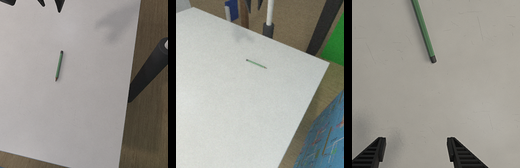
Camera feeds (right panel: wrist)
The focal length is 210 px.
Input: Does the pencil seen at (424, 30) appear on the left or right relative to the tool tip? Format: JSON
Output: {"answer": "right"}
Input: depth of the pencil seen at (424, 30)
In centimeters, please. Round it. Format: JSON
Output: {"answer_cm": 38}
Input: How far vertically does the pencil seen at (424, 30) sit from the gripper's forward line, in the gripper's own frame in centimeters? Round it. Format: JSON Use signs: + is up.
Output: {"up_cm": 4}
